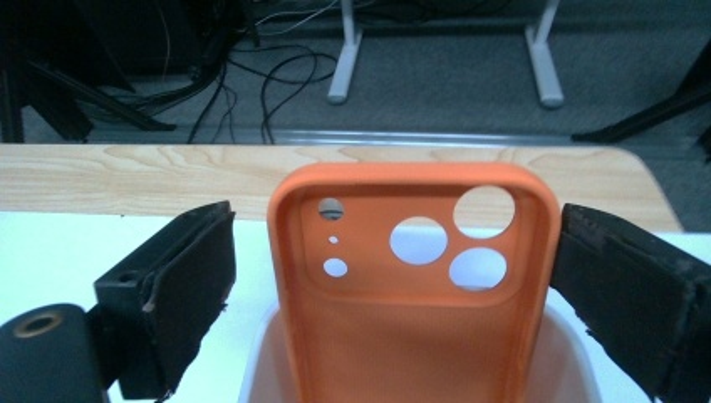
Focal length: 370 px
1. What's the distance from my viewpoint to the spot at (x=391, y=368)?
0.13 m
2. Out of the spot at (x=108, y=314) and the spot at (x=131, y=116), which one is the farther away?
The spot at (x=131, y=116)
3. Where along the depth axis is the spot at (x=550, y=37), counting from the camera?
1.49 m
